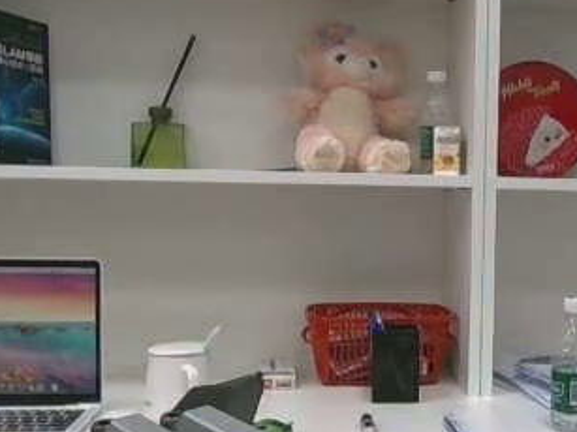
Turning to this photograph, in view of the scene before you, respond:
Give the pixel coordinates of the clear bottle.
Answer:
(570, 369)

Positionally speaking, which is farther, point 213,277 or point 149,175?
point 213,277

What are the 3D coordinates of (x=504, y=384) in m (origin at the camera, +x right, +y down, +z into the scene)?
(0.354, 0.277, 1.171)

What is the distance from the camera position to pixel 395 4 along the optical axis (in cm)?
133.1

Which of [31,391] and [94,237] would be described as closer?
[31,391]

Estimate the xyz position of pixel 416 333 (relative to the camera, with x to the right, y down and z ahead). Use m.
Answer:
(0.190, 0.175, 1.079)

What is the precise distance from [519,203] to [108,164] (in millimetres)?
746

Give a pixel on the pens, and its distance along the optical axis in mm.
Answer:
(369, 431), 935 mm

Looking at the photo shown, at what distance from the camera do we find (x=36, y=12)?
1350mm

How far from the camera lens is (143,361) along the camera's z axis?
1.360 metres

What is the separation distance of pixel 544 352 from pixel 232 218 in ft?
2.077

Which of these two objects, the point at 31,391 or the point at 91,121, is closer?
the point at 31,391

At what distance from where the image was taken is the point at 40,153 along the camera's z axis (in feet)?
4.335

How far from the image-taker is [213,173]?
109.6cm

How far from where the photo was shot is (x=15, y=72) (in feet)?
4.194

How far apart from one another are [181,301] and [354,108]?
1.521ft

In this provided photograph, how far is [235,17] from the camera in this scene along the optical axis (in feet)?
4.404

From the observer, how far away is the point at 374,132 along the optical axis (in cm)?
123.8

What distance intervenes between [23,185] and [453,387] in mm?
776
